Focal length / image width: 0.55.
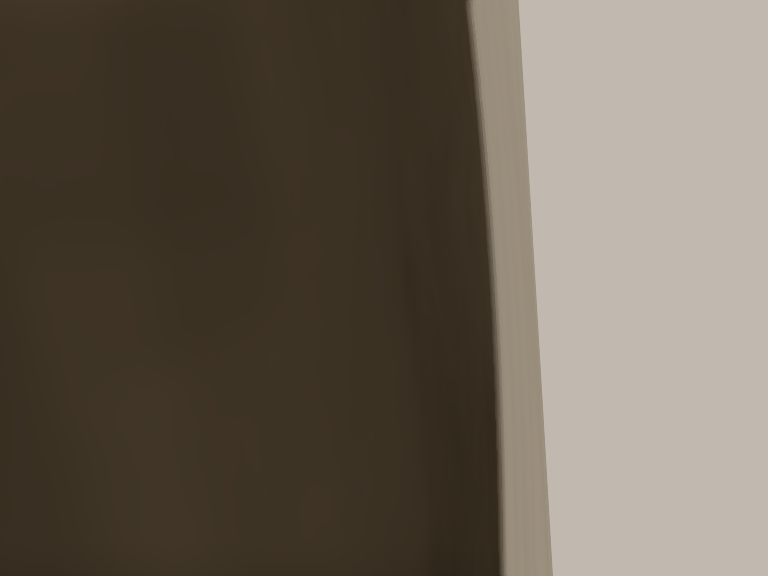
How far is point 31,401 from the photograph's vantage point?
10.8cm

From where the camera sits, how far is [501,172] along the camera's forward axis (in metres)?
0.029

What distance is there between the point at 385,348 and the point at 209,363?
205 millimetres

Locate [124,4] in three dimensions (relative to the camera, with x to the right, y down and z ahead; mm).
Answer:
(-85, -93, 140)

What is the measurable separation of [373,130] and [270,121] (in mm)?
161

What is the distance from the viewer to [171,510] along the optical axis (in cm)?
14.6

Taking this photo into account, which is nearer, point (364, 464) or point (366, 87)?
point (364, 464)

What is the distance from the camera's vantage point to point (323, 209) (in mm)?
266

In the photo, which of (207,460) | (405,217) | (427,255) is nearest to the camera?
(207,460)

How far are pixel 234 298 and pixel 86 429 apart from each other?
7.4cm

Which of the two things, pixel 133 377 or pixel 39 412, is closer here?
pixel 39 412

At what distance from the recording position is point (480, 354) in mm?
929

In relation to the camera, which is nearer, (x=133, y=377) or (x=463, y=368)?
(x=133, y=377)

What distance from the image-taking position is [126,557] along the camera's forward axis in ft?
0.427

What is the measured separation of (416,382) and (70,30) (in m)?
0.383

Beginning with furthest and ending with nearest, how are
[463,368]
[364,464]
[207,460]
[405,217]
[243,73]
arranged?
[463,368], [405,217], [364,464], [243,73], [207,460]

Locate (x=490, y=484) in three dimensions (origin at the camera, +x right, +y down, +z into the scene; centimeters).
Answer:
(24.0, 44.2, 96.3)

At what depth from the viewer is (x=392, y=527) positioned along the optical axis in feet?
1.149

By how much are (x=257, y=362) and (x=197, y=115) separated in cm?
10.7

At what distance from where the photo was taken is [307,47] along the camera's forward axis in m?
0.259

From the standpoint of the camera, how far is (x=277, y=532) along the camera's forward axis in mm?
203

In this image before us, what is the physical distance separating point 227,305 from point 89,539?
0.088 meters

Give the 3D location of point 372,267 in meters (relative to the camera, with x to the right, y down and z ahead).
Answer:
(-0.009, -0.016, 0.341)
